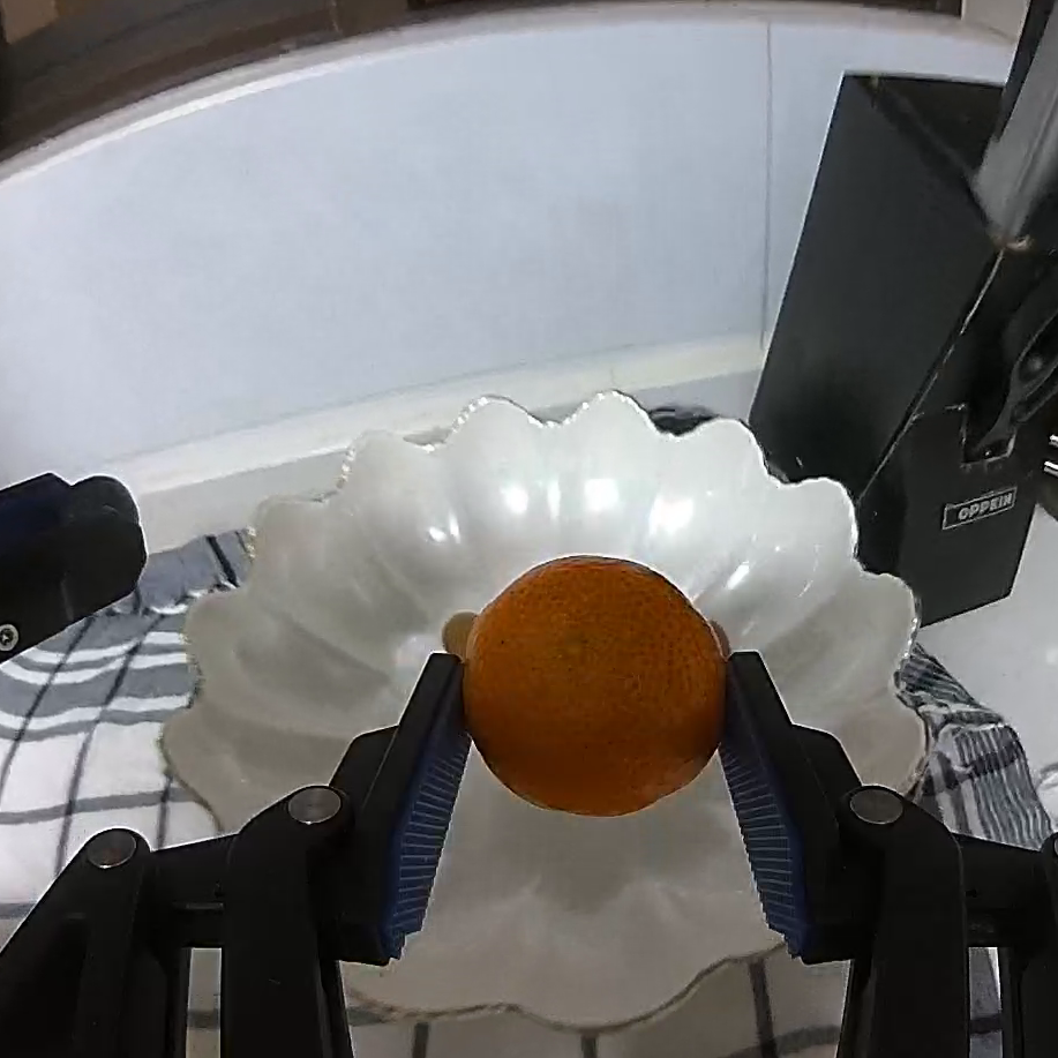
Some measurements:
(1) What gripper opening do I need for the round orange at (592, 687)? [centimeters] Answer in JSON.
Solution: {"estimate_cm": 4.1}
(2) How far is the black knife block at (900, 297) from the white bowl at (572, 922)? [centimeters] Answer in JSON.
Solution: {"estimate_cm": 24.5}
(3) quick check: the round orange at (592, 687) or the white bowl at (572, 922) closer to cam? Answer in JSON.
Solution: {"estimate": "round orange"}
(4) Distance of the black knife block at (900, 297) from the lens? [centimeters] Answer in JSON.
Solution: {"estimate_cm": 23.0}
